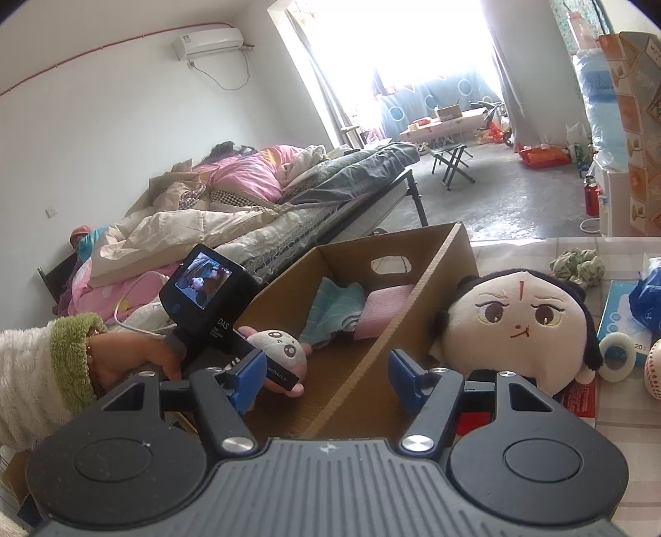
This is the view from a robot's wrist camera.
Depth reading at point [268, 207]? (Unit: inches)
Approx. 39.4 inches.
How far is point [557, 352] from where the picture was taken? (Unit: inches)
Approx. 7.1 inches.
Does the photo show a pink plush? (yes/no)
Yes.
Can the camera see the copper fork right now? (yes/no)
No.
